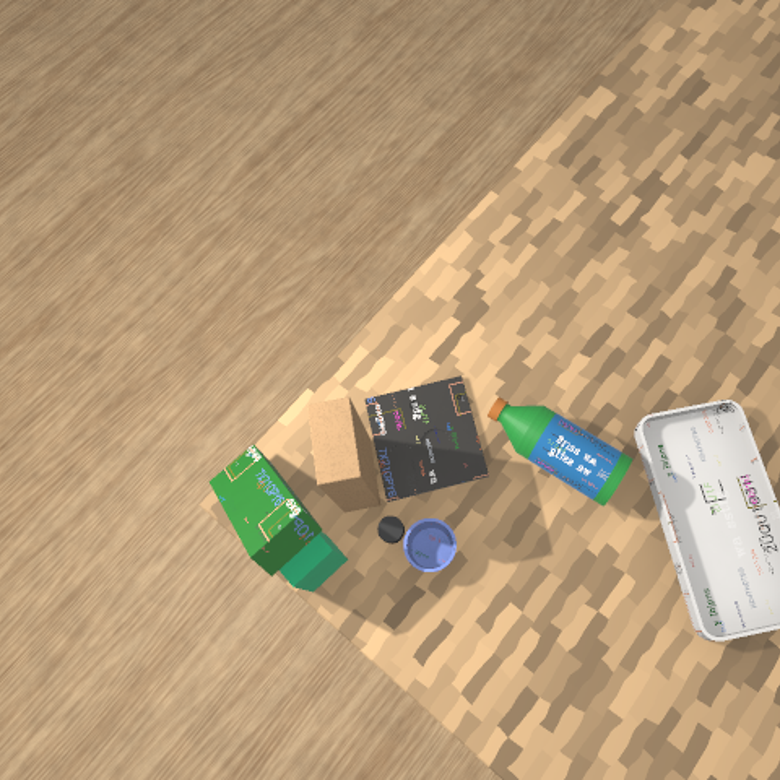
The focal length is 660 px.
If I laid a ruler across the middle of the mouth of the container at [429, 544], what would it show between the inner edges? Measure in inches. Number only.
2
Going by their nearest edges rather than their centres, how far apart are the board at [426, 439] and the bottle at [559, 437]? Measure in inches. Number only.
1
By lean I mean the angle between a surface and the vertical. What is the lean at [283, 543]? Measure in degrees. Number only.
40
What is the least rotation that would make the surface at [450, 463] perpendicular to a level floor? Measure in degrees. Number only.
89
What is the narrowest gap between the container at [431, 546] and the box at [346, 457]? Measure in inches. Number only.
2
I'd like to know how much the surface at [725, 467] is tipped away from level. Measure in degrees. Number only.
0
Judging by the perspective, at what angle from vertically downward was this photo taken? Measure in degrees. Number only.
21
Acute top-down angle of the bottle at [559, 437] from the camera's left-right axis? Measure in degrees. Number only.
35
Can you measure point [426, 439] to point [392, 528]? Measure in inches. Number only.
5
